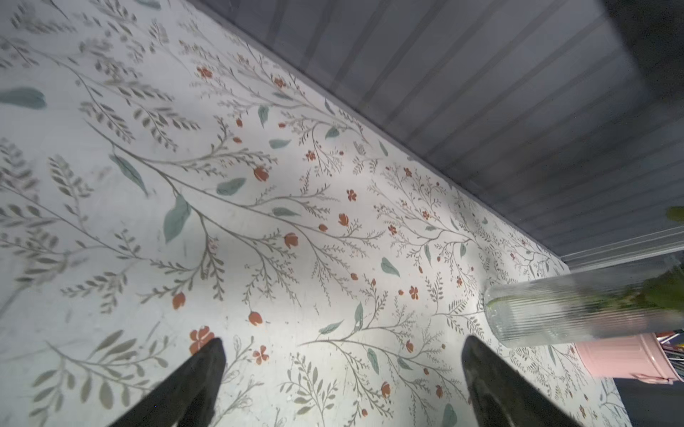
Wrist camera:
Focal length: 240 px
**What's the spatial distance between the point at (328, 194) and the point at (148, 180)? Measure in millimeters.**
approximately 171 millimeters

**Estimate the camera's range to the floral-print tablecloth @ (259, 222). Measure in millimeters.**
approximately 231 millimeters

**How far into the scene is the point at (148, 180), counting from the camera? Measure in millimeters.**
approximately 194 millimeters

